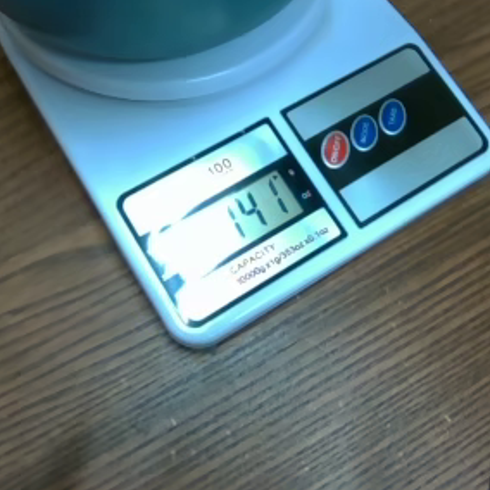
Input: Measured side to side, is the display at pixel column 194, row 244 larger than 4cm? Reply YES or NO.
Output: NO.
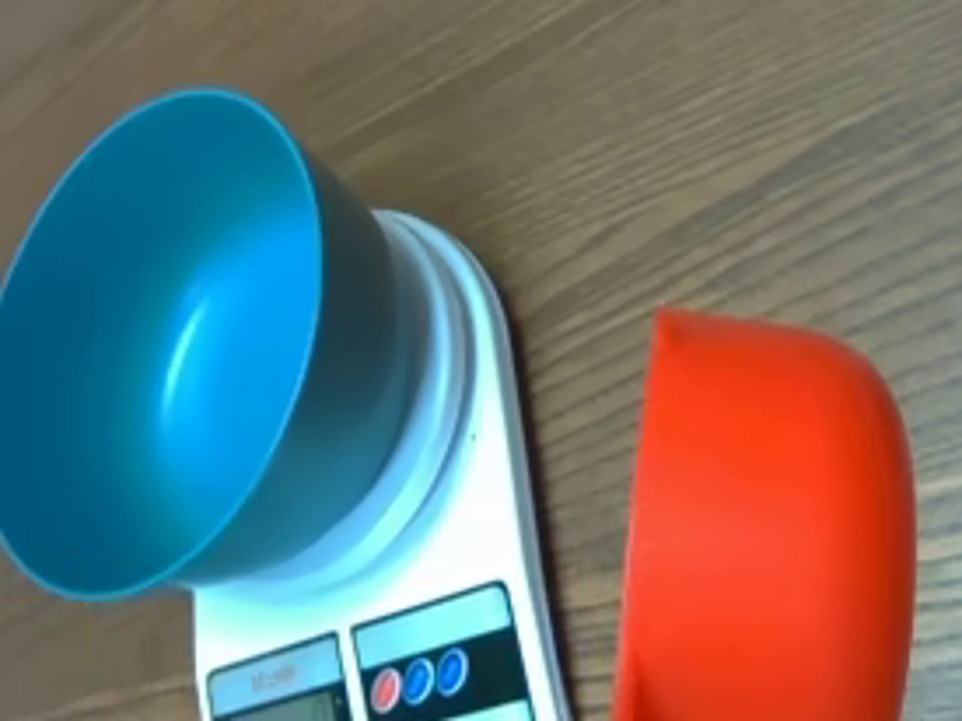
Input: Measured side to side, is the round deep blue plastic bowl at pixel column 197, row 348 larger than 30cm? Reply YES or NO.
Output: NO.
